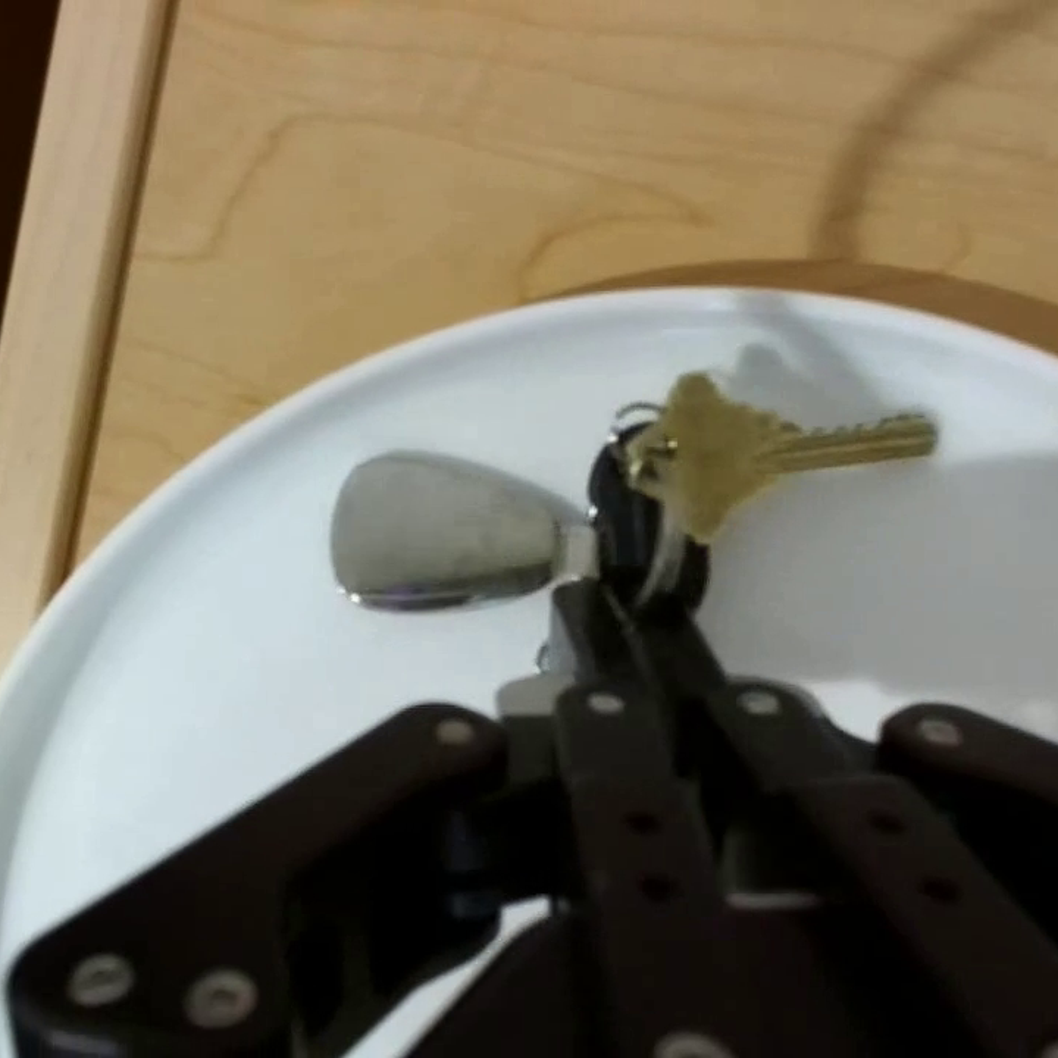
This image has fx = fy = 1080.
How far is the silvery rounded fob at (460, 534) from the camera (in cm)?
17.6
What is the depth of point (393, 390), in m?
0.172
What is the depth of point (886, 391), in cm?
17.1
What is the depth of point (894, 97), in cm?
18.4
